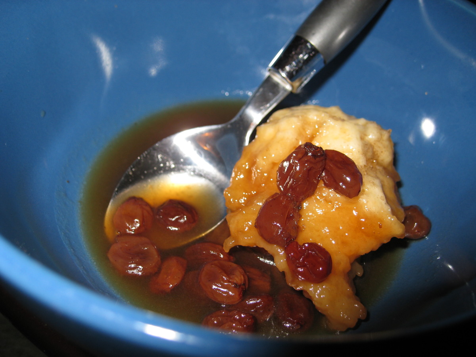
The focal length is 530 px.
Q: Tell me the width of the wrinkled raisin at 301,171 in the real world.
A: 1.1 centimeters.
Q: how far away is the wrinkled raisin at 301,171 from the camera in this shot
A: 14.1 centimeters.
